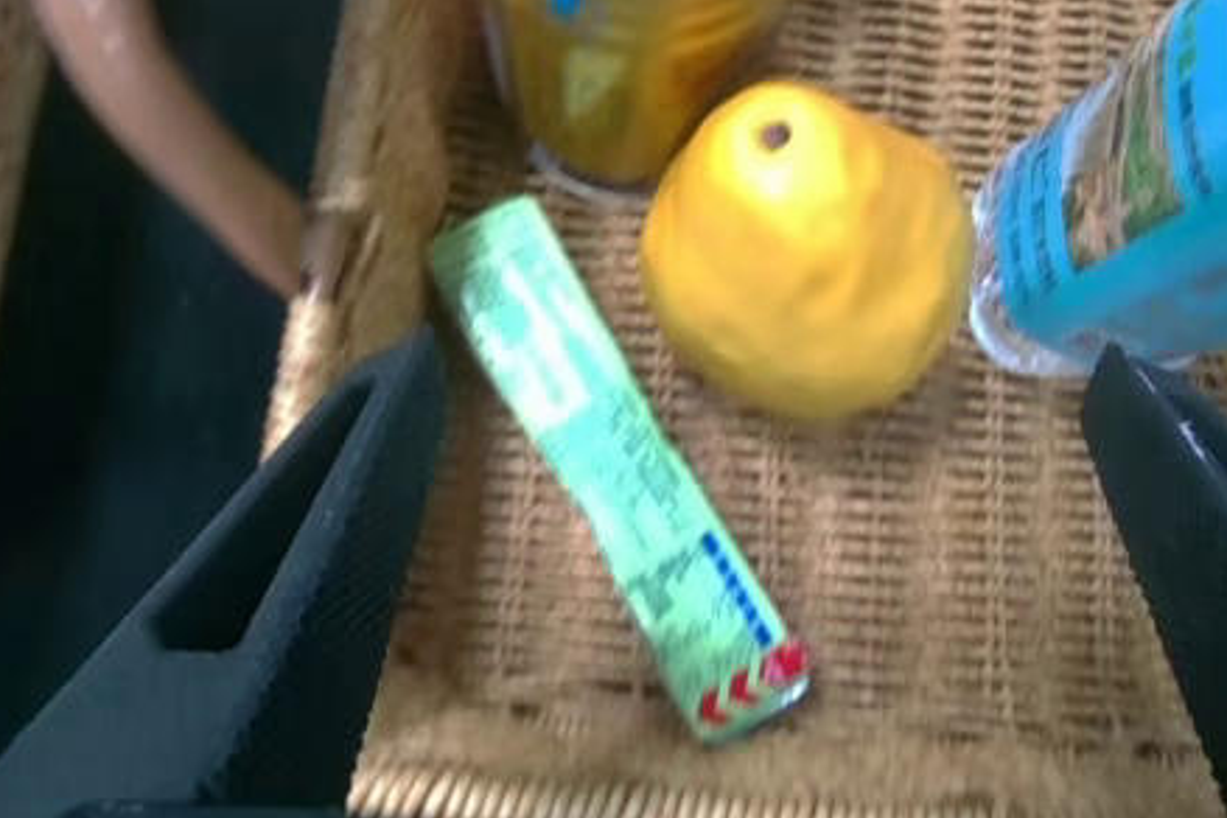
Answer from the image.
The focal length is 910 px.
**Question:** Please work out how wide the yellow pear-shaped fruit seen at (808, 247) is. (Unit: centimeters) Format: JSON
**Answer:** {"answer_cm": 6.5}

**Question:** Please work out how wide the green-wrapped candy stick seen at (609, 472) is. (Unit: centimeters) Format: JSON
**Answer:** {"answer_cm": 2.4}

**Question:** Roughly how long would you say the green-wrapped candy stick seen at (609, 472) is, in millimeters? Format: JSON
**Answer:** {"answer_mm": 131}

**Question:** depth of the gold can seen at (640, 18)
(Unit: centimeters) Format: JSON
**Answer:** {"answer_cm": 15.6}

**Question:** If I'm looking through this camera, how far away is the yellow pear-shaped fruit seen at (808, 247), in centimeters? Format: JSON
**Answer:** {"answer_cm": 16.6}

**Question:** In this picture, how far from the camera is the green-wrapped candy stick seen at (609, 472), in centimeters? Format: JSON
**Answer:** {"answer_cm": 19.9}

